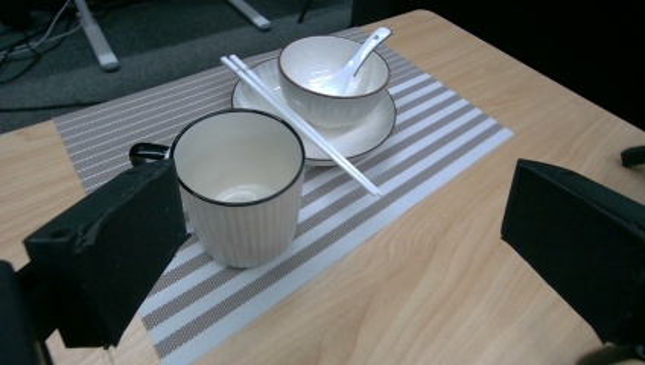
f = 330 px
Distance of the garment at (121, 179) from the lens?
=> The camera can't see the garment from here.
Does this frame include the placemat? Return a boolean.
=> true
